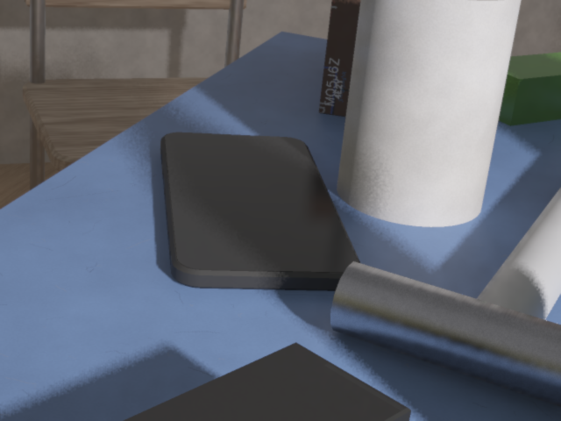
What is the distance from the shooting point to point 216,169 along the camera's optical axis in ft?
1.633

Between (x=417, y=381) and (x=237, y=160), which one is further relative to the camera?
(x=237, y=160)

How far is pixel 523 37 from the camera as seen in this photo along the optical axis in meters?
3.164

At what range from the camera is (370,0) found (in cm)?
46.0

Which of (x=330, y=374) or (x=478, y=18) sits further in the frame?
(x=478, y=18)

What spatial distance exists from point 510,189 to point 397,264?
4.77 inches

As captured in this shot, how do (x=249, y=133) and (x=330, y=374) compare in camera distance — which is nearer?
(x=330, y=374)

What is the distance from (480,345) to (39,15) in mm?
1651

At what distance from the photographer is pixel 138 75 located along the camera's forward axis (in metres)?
2.782

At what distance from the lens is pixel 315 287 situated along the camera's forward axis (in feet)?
1.342

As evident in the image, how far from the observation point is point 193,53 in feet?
9.221

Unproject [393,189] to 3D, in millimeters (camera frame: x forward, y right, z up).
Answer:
(475, 52, 9)

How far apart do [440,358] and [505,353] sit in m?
0.023

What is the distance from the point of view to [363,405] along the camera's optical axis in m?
0.271

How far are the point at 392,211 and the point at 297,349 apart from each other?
0.195m

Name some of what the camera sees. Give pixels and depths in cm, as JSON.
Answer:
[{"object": "mug", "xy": [424, 108], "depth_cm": 45.7}]

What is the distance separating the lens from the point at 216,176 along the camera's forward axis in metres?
0.490

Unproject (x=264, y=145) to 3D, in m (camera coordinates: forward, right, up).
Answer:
(0.536, -0.008, 0.034)
